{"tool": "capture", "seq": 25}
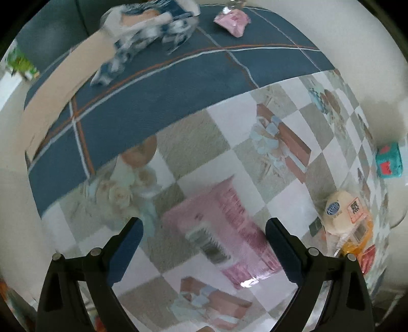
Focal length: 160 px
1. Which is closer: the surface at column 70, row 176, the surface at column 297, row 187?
the surface at column 70, row 176
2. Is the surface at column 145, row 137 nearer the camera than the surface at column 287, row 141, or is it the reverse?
the surface at column 145, row 137
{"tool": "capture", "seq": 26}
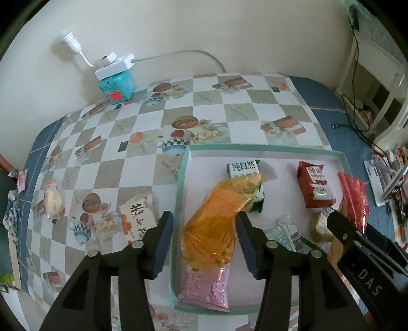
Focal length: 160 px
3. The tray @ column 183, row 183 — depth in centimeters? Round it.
about 21cm
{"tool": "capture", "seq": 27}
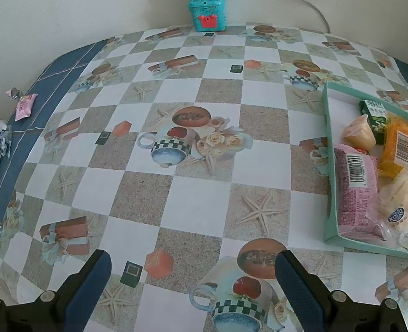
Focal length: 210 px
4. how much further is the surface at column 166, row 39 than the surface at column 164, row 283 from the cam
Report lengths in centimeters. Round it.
about 26cm
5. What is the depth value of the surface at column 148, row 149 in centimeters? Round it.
about 27cm
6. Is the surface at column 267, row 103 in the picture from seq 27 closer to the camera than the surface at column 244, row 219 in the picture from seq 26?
no
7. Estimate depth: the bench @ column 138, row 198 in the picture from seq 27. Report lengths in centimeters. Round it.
about 23cm
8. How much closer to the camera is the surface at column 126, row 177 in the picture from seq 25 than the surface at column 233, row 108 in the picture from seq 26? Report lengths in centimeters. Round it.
18cm
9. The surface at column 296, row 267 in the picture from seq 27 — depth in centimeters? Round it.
about 8cm
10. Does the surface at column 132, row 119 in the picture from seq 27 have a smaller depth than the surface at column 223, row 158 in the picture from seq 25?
no
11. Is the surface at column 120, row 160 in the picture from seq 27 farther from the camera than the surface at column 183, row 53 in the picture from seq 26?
no
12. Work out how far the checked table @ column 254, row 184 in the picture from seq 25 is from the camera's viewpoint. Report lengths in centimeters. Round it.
about 15cm
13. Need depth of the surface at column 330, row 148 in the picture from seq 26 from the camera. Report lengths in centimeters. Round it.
about 24cm
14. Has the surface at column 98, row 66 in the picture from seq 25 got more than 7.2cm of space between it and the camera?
yes
